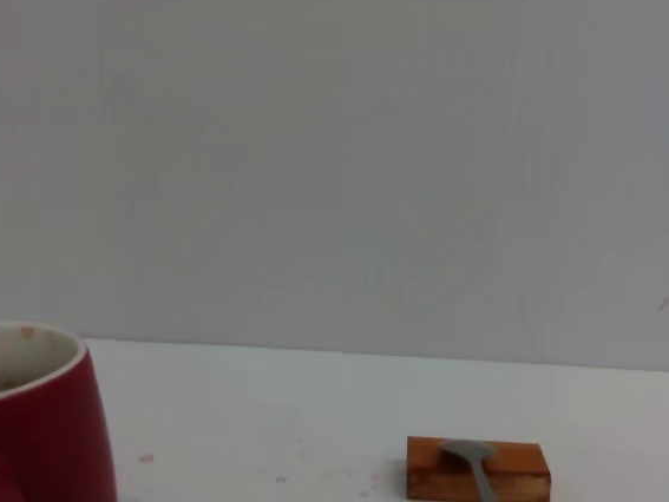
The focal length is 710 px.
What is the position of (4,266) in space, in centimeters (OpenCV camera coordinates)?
(-22.6, 1.1, 49.8)

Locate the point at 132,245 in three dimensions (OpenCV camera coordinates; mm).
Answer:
(-135, -4, 483)

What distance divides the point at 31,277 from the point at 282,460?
0.829 ft

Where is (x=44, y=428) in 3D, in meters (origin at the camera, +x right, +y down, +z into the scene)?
(-0.081, 0.050, 0.204)

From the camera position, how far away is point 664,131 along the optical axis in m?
0.427

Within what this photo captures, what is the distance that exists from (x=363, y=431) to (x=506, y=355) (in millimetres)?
144

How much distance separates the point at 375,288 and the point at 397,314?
23 millimetres

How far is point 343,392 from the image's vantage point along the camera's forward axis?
0.421 m

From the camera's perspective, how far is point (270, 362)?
1.534ft

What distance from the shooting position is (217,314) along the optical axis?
1.608 feet

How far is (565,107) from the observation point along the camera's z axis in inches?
16.87

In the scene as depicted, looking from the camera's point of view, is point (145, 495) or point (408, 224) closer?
point (145, 495)

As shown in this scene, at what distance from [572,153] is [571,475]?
0.196 meters

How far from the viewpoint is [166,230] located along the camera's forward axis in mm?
478

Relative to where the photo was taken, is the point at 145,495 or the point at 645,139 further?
the point at 645,139

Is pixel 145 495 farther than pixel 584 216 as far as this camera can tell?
No

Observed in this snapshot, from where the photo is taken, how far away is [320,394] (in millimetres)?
421

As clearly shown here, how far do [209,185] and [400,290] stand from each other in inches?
5.61

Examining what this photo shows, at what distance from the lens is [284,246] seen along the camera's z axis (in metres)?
0.472

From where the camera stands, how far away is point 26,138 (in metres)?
0.471

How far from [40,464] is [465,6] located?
0.335 m
